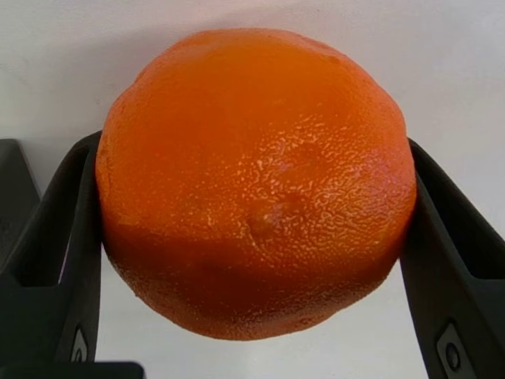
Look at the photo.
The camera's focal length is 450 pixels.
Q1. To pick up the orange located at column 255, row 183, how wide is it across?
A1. 6.4 cm

